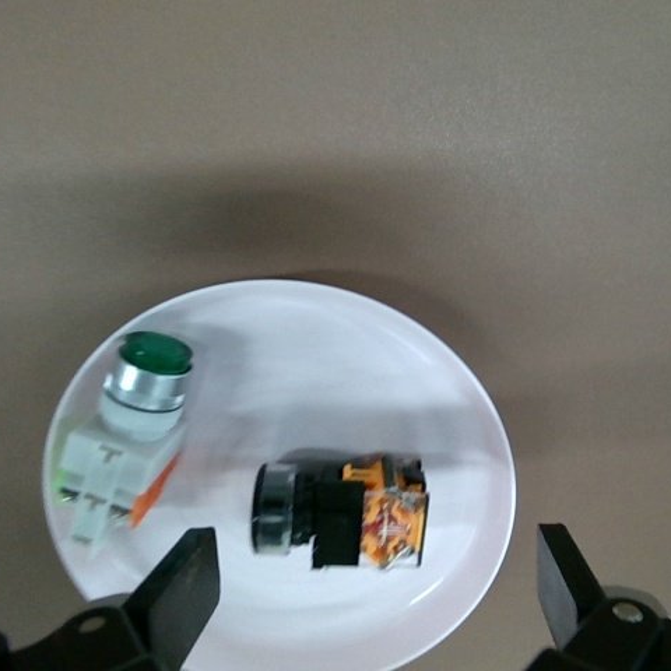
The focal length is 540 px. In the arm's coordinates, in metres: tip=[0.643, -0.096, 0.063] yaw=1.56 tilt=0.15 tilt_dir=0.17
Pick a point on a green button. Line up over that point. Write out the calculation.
Green button: pixel (155, 352)
Spot straight below the gripper: (380, 438)
Error right in the image ~ -0.078 m
Error up in the image ~ 0.047 m
Image right, in the arm's axes = (cos(yaw), sin(yaw)) = (cos(1.56), sin(1.56)) = (0.011, 1.000)
Image up, in the arm's axes = (-sin(yaw), cos(yaw)) = (-1.000, 0.011)
Move = error right * image right + error up * image up = -0.078 * (0.011, 1.000) + 0.047 * (-1.000, 0.011) = (-0.048, -0.077) m
New position = tip + move = (0.643, -0.096) + (-0.048, -0.077) = (0.595, -0.173) m
Length of the move = sqrt((-0.048)**2 + (-0.077)**2) = 0.091 m
Already lined up (within 0.02 m)? 0.091 >= 0.02, so no
